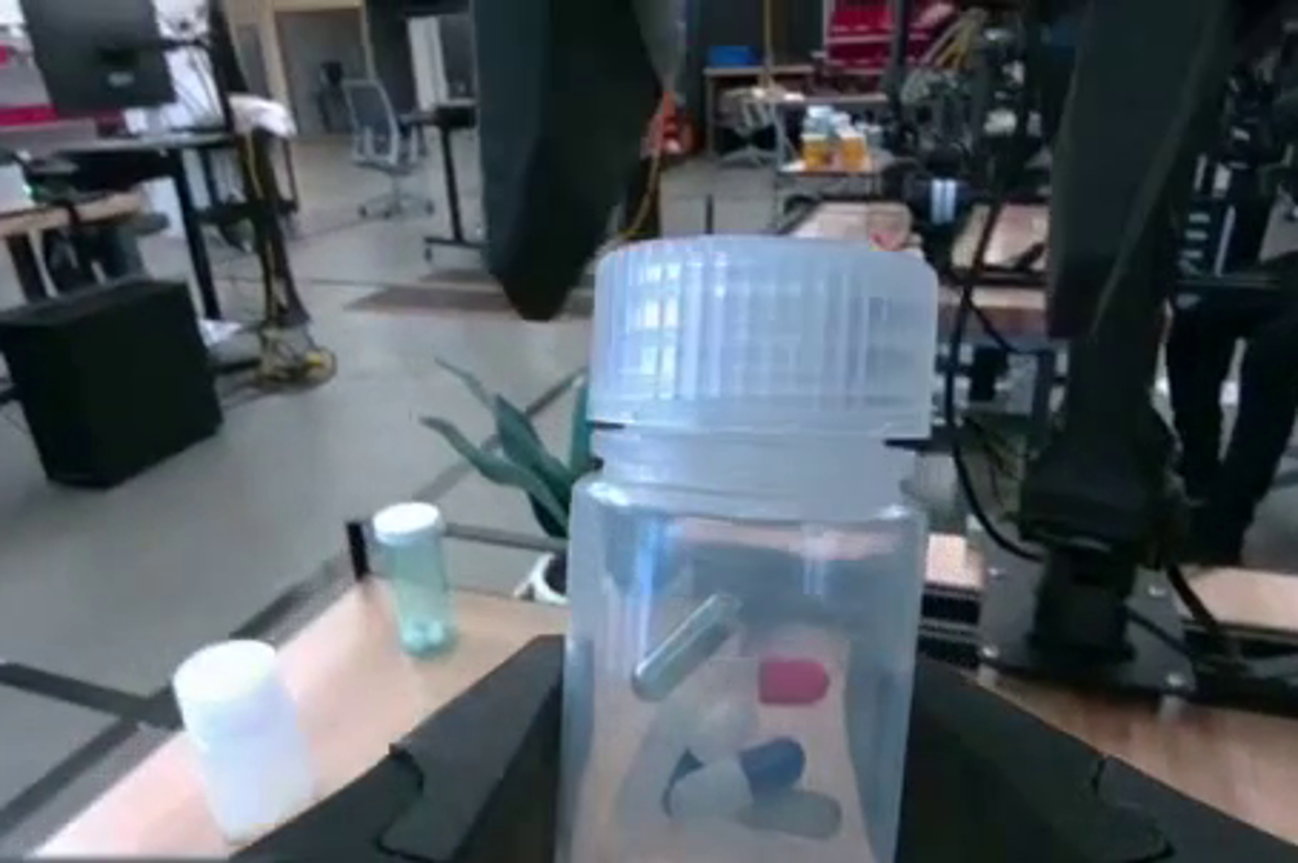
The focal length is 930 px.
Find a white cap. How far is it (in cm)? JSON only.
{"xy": [764, 332], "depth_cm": 8.1}
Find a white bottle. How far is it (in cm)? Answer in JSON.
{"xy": [235, 704], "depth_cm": 29.0}
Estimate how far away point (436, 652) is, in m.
0.398
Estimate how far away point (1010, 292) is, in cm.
147.6
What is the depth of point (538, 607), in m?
0.428
